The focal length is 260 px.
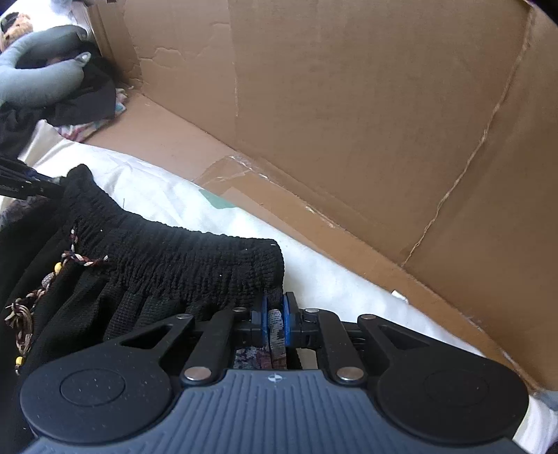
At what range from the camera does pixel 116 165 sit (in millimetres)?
257

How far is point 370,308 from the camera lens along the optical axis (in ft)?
0.560

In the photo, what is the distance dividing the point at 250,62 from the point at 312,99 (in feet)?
0.237

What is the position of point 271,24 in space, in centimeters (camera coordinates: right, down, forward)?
(-0.4, -15.4, 14.2)

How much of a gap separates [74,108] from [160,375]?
20.10 inches

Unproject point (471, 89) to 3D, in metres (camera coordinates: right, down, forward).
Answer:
(0.092, -0.068, 0.080)

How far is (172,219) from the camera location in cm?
21.4

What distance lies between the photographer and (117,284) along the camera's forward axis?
137 mm

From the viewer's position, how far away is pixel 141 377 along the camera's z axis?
1.90 inches

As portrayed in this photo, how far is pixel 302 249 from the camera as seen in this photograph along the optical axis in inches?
7.90

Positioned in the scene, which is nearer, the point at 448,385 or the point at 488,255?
the point at 448,385

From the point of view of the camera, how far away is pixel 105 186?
232 mm

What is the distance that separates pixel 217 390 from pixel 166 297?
0.333ft

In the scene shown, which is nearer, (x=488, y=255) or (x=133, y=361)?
(x=133, y=361)

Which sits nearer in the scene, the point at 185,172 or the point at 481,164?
the point at 481,164

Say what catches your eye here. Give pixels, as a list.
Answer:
- grey neck pillow (35, 80)

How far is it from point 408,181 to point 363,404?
14.2 cm

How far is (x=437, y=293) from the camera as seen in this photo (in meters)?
0.180
